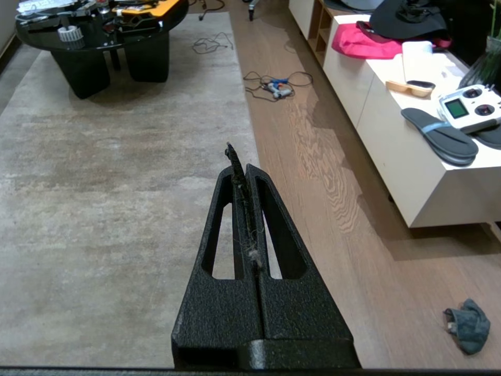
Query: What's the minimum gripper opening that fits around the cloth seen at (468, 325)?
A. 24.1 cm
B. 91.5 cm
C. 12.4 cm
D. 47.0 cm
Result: C. 12.4 cm
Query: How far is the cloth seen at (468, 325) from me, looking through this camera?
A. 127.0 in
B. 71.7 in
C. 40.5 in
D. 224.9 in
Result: C. 40.5 in
